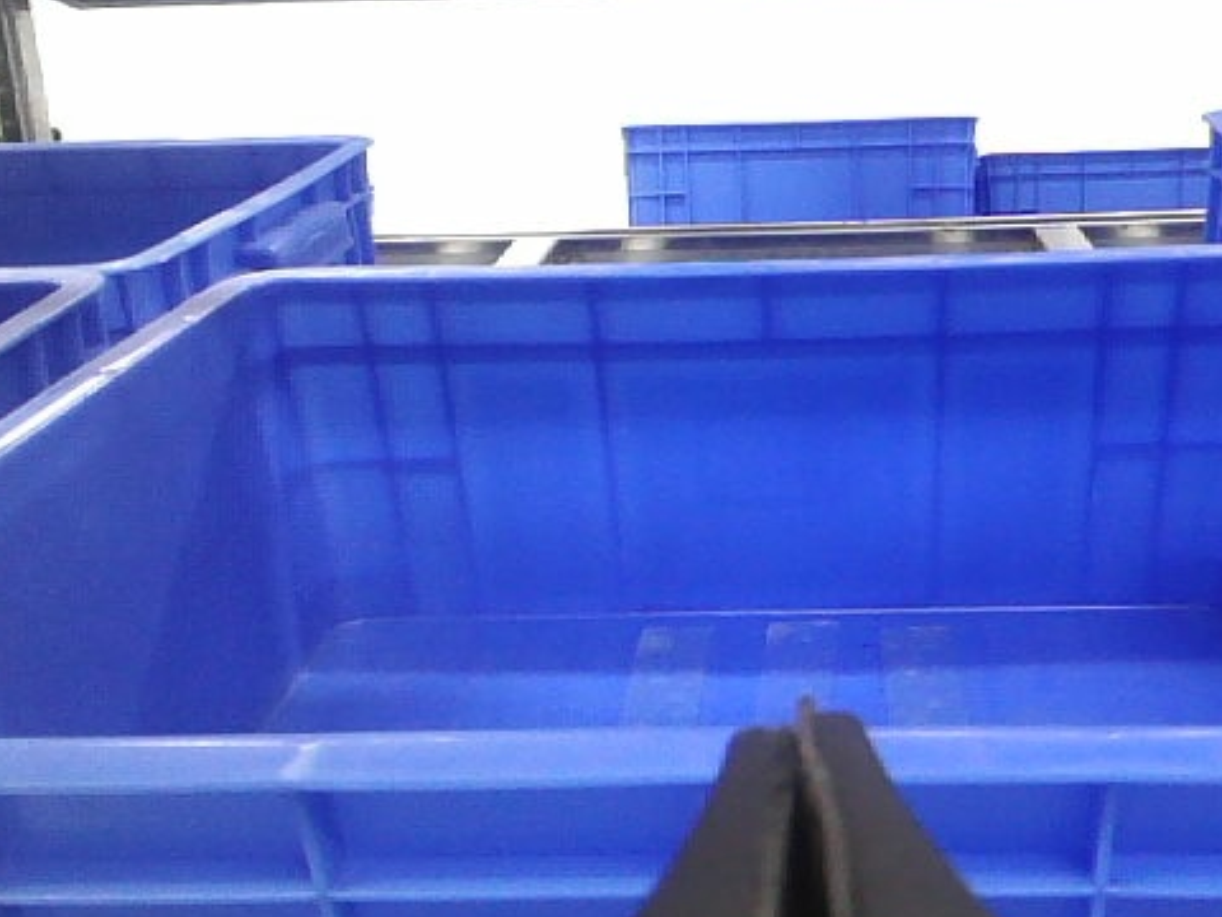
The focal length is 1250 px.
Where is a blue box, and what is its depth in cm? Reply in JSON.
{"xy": [1106, 182], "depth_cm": 186.9}
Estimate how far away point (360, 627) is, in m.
0.558
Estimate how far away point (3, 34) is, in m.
1.955
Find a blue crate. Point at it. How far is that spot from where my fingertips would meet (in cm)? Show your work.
Where the fingertips would meet: pixel (805, 817), depth ≈ 11.7 cm
Blue crate: pixel (841, 169), depth ≈ 154.3 cm
Forward = object depth − fingertip depth = 154.3 − 11.7 = 142.6 cm
Right of the fingertips ≈ 8.0 cm
Down from the fingertips ≈ -40.5 cm
Distance = √(forward² + right² + down²) = √(142.6² + 8.0² + (-40.5)²) = 148.5 cm
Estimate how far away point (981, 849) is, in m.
0.220
